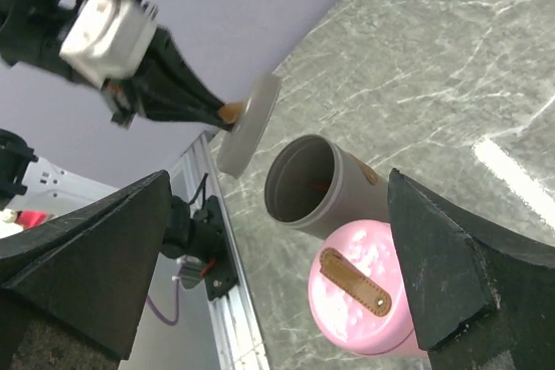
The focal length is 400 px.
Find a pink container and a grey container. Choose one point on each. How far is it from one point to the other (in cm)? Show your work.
Pink container: pixel (356, 285), depth ≈ 31.8 cm
Grey container: pixel (309, 184), depth ≈ 51.2 cm
Gap across the image ≈ 6.3 cm
Depth gap = 51.2 − 31.8 = 19.4 cm
Total distance = √(gap across the image² + depth gap²) = √(6.3² + 19.4²) = 20.4 cm
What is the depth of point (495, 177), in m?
0.446
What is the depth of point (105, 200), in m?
0.112
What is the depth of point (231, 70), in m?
0.857
